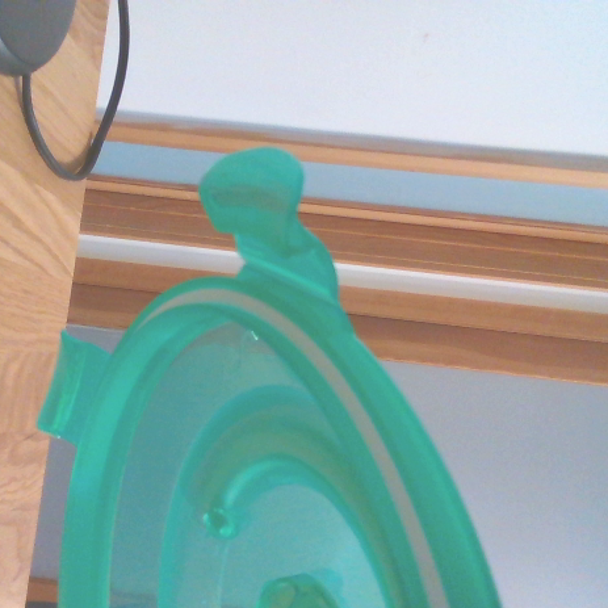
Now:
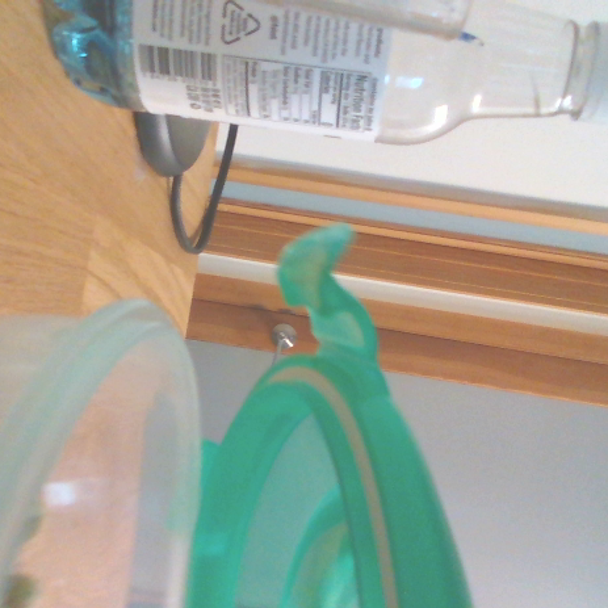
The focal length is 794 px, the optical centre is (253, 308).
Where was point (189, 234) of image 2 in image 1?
[64, 159]
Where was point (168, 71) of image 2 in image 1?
out of view
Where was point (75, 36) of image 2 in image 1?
out of view
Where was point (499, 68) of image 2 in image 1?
out of view
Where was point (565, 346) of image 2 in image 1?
[542, 324]
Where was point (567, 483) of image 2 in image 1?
[551, 465]
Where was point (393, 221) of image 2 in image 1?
[359, 201]
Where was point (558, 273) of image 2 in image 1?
[530, 248]
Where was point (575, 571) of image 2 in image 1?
[562, 556]
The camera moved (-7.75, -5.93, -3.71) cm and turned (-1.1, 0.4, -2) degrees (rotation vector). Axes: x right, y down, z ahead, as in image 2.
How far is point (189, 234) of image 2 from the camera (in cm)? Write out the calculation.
Match in image 1: (64, 159)
Lens distortion: small
Corrected for the turn = (64, 159) rotated by (1.1, -0.4, 2) degrees = (63, 136)
Disparity in x = 63 − 189 = -126 px
Pixels from centre = 63 − 253 = -190 px
Depth = (focal length × move right − pixels from centre × move ahead) / disparity = (794 × (-7.75) − (-190) × (-3.71)) / (-126) = (-6153.5 − 704.9) / (-126) = -6858.4 / (-126) = 54.4 cm
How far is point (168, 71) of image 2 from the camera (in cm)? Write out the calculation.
Match in image 1: out of view, so can't triangulate
Depth ≈ 27.8 cm
